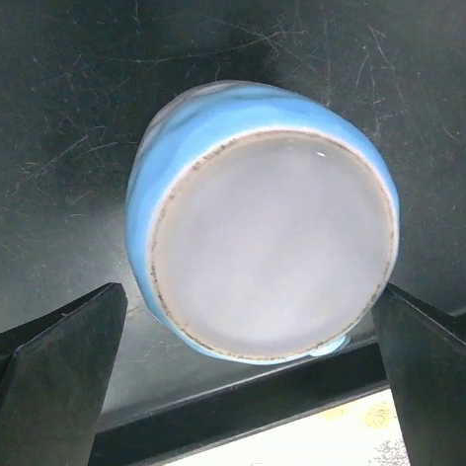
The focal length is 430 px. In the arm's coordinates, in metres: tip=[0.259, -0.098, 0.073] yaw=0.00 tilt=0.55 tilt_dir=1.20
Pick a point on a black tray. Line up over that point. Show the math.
Black tray: pixel (3, 88)
Going straight down, the gripper lands at: (250, 286)
Offset right in the image ≈ -0.087 m
Offset up in the image ≈ 0.065 m
Image right, in the arm's axes = (cos(yaw), sin(yaw)) = (cos(0.00), sin(0.00)) = (1.000, 0.000)
Image up, in the arm's axes = (-sin(yaw), cos(yaw)) = (0.000, 1.000)
Move = offset right * image right + offset up * image up = -0.087 * (1.000, 0.000) + 0.065 * (0.000, 1.000) = (-0.087, 0.065) m
New position = tip + move = (0.259, -0.098) + (-0.087, 0.065) = (0.172, -0.033) m
Distance to move = sqrt((-0.087)^2 + 0.065^2) = 0.109 m
Lined up to begin with (within 0.02 m)? 0.109 >= 0.02, so no
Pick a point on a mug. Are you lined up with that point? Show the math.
Mug: pixel (262, 226)
Going straight down, the gripper lands at: (250, 286)
Offset right in the image ≈ -0.002 m
Offset up in the image ≈ 0.033 m
Image right, in the arm's axes = (cos(yaw), sin(yaw)) = (cos(0.00), sin(0.00)) = (1.000, 0.000)
Image up, in the arm's axes = (-sin(yaw), cos(yaw)) = (0.000, 1.000)
Move = offset right * image right + offset up * image up = -0.002 * (1.000, 0.000) + 0.033 * (0.000, 1.000) = (-0.002, 0.033) m
New position = tip + move = (0.259, -0.098) + (-0.002, 0.033) = (0.257, -0.065) m
Distance to move = sqrt((-0.002)^2 + 0.033^2) = 0.033 m
Lined up (within 0.02 m)? 0.033 >= 0.02, so no
